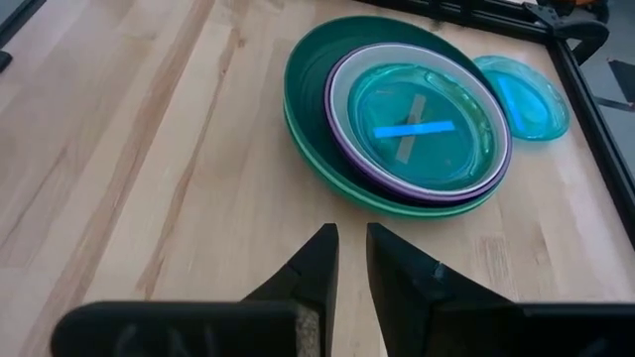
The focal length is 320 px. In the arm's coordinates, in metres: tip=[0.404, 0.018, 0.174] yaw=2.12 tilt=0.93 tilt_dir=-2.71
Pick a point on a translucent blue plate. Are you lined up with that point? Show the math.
Translucent blue plate: at (422, 123)
Where the gripper would land if it went straight down: (296, 321)
Error right in the picture ≈ 0.118 m
Error up in the picture ≈ 0.187 m
Picture right, in the arm's axes = (cos(yaw), sin(yaw)) = (cos(2.12), sin(2.12)) = (-0.522, 0.853)
Picture up, in the arm's axes = (-sin(yaw), cos(yaw)) = (-0.853, -0.522)
Move = error right × picture right + error up × picture up = 0.118 × (-0.522, 0.853) + 0.187 × (-0.853, -0.522) = (-0.221, 0.003) m
New position = tip + move = (0.404, 0.018) + (-0.221, 0.003) = (0.183, 0.021) m
Distance to move = √((-0.221)² + 0.003²) = 0.221 m
Lined up (within 0.02 m)? 0.221 ≥ 0.02, so no
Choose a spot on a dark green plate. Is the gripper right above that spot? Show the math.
Dark green plate: at (309, 79)
Where the gripper would land if it went straight down: (296, 321)
Error right in the picture ≈ -0.003 m
Error up in the picture ≈ 0.214 m
Picture right, in the arm's axes = (cos(yaw), sin(yaw)) = (cos(2.12), sin(2.12)) = (-0.522, 0.853)
Picture up, in the arm's axes = (-sin(yaw), cos(yaw)) = (-0.853, -0.522)
Move = error right × picture right + error up × picture up = -0.003 × (-0.522, 0.853) + 0.214 × (-0.853, -0.522) = (-0.181, -0.114) m
New position = tip + move = (0.404, 0.018) + (-0.181, -0.114) = (0.223, -0.096) m
Distance to move = √((-0.181)² + (-0.114)²) = 0.214 m
Lined up (within 0.02 m)? 0.214 ≥ 0.02, so no
